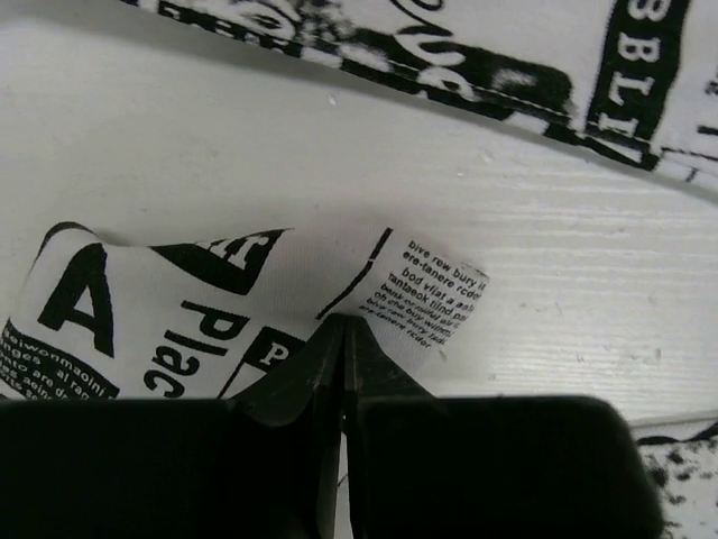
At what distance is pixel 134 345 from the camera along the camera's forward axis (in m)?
0.149

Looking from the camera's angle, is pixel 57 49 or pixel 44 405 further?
pixel 57 49

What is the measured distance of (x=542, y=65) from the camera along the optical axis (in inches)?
4.69

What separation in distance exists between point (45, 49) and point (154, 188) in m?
0.056

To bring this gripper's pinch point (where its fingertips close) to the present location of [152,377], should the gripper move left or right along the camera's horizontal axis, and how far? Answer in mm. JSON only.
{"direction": "left", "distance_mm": 68}

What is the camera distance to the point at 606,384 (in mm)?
141

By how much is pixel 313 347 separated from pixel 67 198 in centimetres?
11.4

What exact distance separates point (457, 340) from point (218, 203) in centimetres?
9.2

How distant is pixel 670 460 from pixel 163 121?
0.658 feet

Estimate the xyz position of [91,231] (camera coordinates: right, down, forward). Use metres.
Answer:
(-0.095, -0.015, 0.153)

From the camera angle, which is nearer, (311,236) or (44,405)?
(44,405)

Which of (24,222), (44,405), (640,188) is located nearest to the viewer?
(44,405)

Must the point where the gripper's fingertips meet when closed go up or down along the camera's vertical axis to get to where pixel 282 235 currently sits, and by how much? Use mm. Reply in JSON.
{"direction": "up", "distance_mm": 29}

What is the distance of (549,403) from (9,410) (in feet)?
0.137

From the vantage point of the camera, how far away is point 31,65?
14.6 centimetres

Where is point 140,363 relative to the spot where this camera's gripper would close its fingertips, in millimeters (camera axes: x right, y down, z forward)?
(-71, 14, 2)

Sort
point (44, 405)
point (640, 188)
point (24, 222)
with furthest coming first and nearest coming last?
point (24, 222)
point (640, 188)
point (44, 405)

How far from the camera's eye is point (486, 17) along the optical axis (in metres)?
0.120

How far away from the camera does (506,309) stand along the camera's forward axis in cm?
14.0

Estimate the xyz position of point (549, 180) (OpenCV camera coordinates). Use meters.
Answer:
(0.055, -0.028, 0.129)

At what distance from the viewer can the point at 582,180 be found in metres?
0.127

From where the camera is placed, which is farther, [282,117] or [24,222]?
[24,222]

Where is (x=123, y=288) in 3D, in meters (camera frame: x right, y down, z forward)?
(-0.078, 0.004, 0.142)

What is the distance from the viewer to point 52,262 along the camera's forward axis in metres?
0.144

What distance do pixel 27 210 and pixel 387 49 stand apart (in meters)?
0.142

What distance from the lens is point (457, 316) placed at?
0.465 ft

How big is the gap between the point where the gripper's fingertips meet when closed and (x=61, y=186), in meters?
0.113
